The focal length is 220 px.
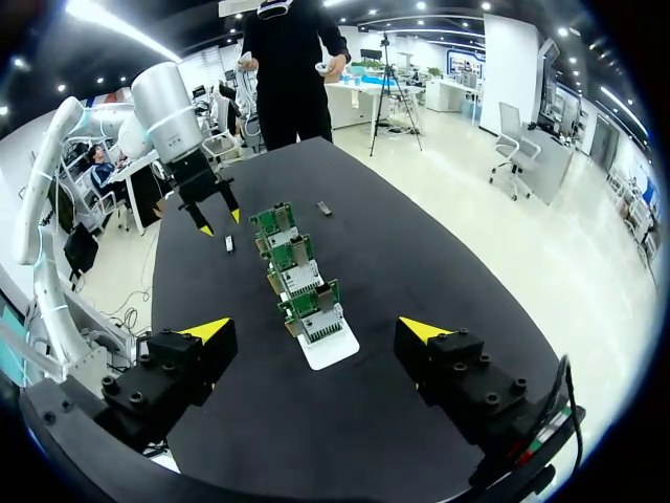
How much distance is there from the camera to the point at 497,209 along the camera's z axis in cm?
154.4

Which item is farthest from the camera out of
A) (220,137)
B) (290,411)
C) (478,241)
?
(220,137)

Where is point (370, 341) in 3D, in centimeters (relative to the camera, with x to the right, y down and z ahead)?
(7.2, 14.6, 30.9)

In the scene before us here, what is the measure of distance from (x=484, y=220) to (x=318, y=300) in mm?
1860

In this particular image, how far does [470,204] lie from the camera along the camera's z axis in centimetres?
161.1

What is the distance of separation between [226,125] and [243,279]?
2.30 m

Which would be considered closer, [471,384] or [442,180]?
[471,384]

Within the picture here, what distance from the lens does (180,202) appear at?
65.6 cm

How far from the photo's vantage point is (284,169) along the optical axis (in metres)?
0.68

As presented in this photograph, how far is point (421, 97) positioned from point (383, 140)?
241.7 cm

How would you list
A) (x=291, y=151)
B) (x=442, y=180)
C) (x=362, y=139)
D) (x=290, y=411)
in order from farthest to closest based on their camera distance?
(x=362, y=139) → (x=442, y=180) → (x=291, y=151) → (x=290, y=411)

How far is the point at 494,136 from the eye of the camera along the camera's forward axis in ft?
8.83

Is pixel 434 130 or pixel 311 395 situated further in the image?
pixel 434 130

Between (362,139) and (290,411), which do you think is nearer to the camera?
(290,411)

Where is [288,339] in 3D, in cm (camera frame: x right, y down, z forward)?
(-5.5, 14.9, 32.8)

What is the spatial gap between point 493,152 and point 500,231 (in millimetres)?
1786

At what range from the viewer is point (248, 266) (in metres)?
0.44

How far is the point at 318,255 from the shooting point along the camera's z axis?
43.4 cm

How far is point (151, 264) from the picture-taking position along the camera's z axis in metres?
1.57

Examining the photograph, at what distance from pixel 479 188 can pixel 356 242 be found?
2076 mm

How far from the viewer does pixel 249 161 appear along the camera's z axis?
2.486 ft

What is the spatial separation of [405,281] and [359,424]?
249 millimetres

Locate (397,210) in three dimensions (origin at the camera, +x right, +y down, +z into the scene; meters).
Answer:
(0.172, -0.081, 0.489)
